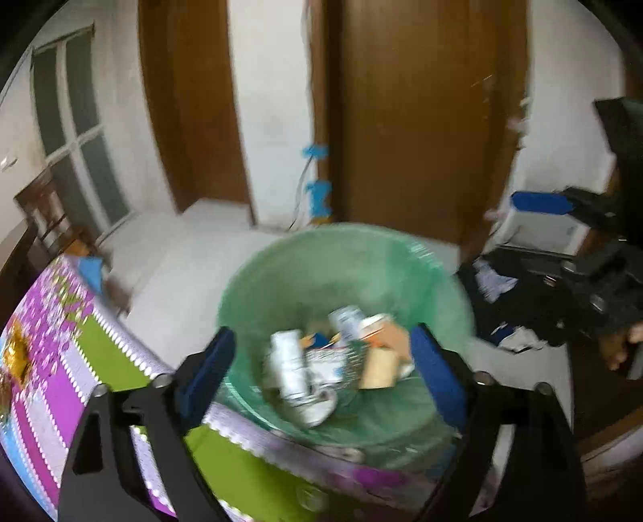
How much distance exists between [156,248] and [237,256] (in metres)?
0.736

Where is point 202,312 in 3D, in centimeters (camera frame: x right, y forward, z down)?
(-61.0, 113.2, 22.7)

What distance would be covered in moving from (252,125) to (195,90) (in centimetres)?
74.1

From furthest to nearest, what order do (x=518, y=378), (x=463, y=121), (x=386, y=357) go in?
(x=463, y=121), (x=518, y=378), (x=386, y=357)

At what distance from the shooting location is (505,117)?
66.8 centimetres

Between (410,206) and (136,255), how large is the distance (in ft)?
6.409

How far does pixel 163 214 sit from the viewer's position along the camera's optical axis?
1907 mm

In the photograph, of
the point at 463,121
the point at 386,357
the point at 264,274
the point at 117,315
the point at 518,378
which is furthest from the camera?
the point at 117,315

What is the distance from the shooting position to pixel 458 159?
105.6 centimetres

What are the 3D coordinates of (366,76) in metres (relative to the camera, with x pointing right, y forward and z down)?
(0.215, 0.950, -0.953)

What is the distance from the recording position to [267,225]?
5.232 ft

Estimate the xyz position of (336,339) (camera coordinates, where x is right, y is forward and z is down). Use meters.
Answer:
(0.019, 0.342, 0.102)

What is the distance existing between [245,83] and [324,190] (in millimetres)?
736

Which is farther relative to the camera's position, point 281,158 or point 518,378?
point 281,158

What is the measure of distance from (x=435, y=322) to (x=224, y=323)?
0.729 ft

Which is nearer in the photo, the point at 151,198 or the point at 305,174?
the point at 305,174

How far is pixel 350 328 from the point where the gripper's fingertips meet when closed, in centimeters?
19.5

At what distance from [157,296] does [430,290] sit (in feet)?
4.733

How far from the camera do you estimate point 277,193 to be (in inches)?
54.70

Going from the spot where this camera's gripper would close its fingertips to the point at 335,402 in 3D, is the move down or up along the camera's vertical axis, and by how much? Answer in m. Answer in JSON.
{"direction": "down", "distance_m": 0.106}

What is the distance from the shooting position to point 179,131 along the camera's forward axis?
153.5cm

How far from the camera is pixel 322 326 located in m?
0.365

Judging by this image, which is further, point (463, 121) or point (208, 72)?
point (208, 72)

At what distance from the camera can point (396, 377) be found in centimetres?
24.4

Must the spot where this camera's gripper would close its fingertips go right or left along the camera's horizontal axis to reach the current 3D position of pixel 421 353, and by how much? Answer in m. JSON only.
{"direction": "right", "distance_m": 0.043}

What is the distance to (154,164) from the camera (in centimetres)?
159.3

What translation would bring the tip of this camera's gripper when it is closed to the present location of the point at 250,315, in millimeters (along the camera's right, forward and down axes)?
(-81, 135, 19)
